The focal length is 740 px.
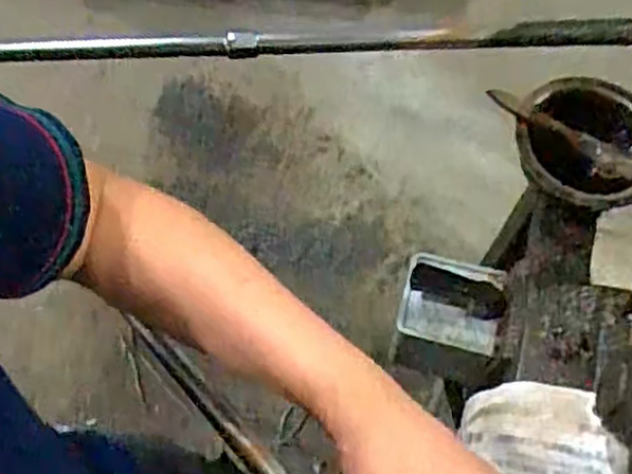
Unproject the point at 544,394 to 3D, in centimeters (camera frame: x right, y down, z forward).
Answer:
(19.0, 13.1, 62.3)

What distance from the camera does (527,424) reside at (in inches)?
24.12

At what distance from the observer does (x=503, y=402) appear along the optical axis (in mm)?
636

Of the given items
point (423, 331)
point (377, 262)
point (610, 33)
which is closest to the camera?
point (610, 33)

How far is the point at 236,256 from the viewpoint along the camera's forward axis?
0.384 meters

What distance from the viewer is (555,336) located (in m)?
0.674

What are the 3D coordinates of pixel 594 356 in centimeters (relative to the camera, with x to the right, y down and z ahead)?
(23.7, 10.1, 63.9)

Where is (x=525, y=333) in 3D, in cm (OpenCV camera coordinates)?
(19.2, 8.9, 68.7)

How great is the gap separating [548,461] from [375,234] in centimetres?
98.9

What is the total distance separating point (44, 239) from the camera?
351 mm

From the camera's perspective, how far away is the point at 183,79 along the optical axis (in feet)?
6.546

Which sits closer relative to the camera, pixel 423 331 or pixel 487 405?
pixel 487 405

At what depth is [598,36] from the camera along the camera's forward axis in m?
0.549

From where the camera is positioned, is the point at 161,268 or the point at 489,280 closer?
the point at 161,268

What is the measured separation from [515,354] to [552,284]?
76 millimetres

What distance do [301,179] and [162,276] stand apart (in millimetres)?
1447

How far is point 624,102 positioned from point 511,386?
293 mm

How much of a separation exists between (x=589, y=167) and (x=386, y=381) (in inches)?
17.95

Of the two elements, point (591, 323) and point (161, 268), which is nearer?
point (161, 268)

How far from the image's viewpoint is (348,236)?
156.7cm

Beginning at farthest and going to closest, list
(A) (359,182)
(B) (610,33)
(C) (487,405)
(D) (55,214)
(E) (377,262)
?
(A) (359,182) → (E) (377,262) → (C) (487,405) → (B) (610,33) → (D) (55,214)

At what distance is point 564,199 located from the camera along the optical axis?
28.05 inches

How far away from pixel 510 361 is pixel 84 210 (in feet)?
1.514
